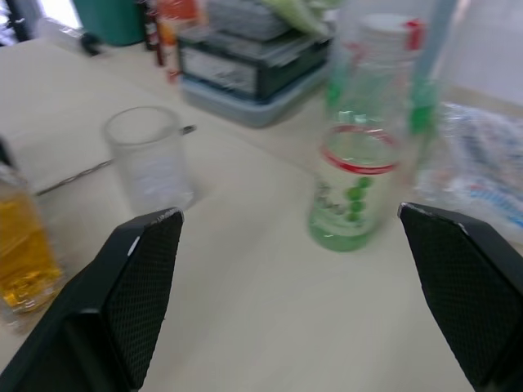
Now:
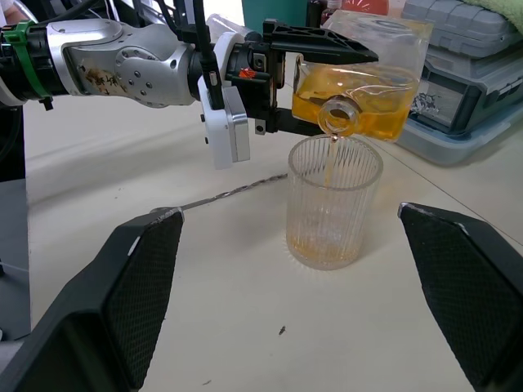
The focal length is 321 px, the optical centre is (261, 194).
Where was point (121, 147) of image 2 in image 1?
out of view
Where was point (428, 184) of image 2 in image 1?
[248, 143]
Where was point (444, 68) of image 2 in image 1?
[239, 50]
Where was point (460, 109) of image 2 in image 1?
[257, 80]
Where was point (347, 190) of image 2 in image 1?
[150, 145]
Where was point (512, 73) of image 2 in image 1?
[288, 50]
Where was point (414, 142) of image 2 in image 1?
[233, 112]
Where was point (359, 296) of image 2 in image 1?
[192, 231]
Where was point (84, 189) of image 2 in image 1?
out of view
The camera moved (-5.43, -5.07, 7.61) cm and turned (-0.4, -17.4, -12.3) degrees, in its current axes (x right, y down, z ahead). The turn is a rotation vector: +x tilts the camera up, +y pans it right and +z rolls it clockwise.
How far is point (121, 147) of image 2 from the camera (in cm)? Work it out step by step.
In image 1: out of view, so can't triangulate
Estimated depth ≈ 40.4 cm
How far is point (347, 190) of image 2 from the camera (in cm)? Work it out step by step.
In image 1: (150, 145)
Lens distortion: small
Corrected for the turn = (150, 145) rotated by (0.4, 17.4, 12.3) degrees = (263, 134)
Parallax in x = 263 - 347 = -84 px
Pixels from centre = 263 - 261 = 2 px
Depth = (focal length × move right - pixels from centre × move ahead) / parallax = (321 × (-5.43) - 2 × 7.61) / (-84) = (-1743.03 - 15.22) / (-84) = -1758.25 / (-84) = 20.9 cm
